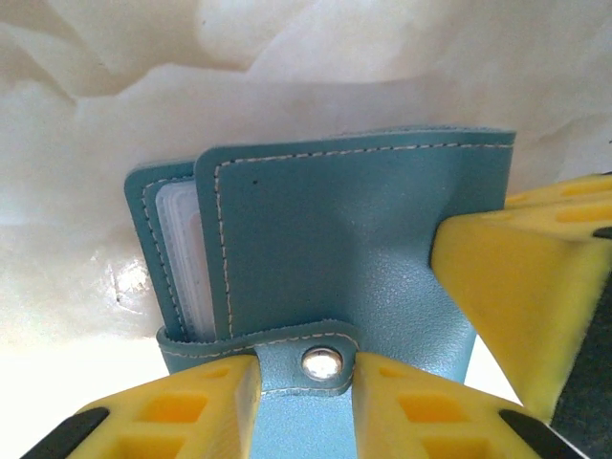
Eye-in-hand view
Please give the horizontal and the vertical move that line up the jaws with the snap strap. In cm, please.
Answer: 0.4 centimeters right, 1.0 centimeters up
